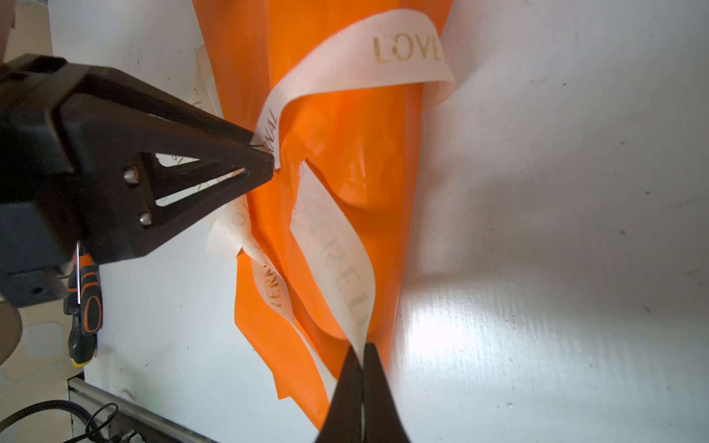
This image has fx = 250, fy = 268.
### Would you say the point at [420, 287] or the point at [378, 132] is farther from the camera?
The point at [420, 287].

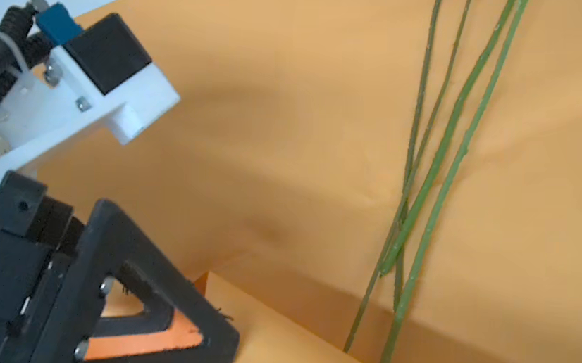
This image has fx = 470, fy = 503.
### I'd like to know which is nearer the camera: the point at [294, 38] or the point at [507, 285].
The point at [507, 285].

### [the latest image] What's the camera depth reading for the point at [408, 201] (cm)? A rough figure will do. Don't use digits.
Thirty-two centimetres.

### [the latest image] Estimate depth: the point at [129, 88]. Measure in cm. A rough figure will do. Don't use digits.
Twenty-two centimetres.

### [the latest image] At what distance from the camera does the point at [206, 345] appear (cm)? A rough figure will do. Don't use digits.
Nineteen centimetres.

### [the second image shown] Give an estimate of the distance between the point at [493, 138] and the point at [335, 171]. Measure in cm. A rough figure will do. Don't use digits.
Eleven centimetres.

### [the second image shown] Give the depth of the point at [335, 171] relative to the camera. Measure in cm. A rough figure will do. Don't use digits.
Thirty-four centimetres.

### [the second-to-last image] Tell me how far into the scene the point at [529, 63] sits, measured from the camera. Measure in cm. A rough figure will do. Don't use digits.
Thirteen centimetres.

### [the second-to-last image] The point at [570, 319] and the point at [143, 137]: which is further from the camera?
The point at [570, 319].

